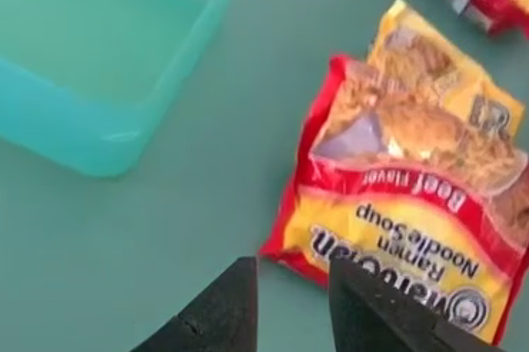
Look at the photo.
**Question:** If only the right half of the picture were blacked out, would the teal bin near (x=40, y=32) be mostly blacked out too? Return JSON.
**Answer:** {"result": "no"}

**Question:** If this photo were cut into a left photo and a right photo, which one, left or right, would the teal bin near (x=40, y=32) mostly be missing from? Return JSON.
**Answer:** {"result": "right"}

